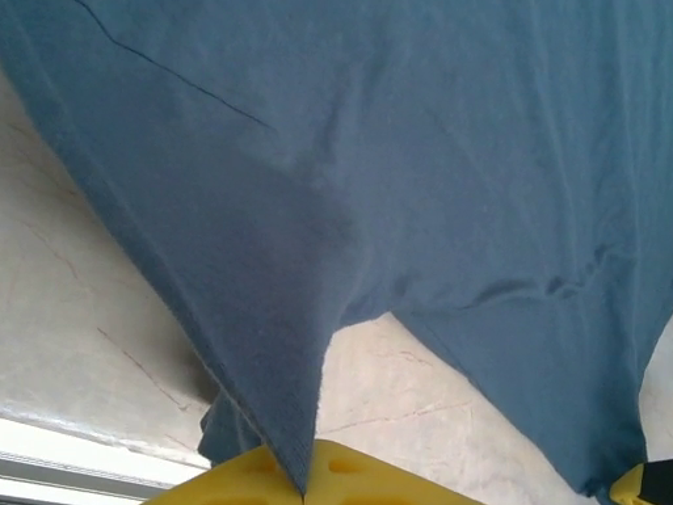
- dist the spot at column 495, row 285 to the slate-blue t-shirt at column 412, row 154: 0.11 m
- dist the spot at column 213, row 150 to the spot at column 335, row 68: 0.08 m
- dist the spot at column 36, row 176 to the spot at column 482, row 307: 0.27 m
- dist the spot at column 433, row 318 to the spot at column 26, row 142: 0.23 m
